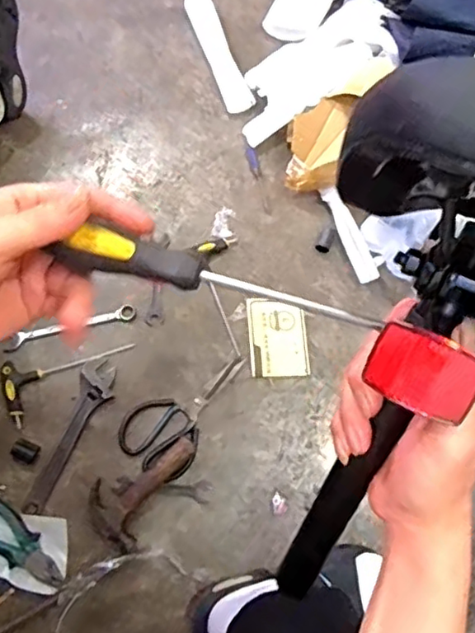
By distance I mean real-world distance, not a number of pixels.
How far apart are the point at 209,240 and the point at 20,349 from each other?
0.353 meters

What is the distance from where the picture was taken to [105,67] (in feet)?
3.629

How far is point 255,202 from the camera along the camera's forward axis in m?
1.037

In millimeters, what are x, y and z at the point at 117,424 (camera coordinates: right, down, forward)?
(-184, 164, 916)

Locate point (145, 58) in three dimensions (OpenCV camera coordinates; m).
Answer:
(-0.178, -0.497, 1.121)

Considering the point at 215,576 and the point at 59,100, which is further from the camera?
the point at 59,100

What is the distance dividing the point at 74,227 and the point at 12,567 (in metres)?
0.679

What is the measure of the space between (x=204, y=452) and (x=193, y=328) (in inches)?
7.71

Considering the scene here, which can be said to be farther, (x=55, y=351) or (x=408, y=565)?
(x=55, y=351)

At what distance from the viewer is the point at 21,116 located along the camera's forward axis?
1030mm

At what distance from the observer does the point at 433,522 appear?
340mm

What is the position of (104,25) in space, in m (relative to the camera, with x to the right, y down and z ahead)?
(-0.263, -0.573, 1.138)

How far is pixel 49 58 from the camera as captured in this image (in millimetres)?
1096

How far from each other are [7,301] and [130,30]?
95.7 centimetres

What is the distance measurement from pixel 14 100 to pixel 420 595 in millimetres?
966

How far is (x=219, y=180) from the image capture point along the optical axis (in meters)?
1.050

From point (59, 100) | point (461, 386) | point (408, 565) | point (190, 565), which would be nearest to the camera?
point (461, 386)

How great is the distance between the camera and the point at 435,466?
1.064ft

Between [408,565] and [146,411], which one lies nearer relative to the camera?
[408,565]

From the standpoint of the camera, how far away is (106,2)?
45.33 inches

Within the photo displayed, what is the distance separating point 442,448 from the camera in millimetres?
318

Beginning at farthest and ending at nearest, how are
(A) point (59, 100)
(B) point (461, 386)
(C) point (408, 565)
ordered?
1. (A) point (59, 100)
2. (C) point (408, 565)
3. (B) point (461, 386)

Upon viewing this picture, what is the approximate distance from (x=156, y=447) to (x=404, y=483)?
0.618 meters
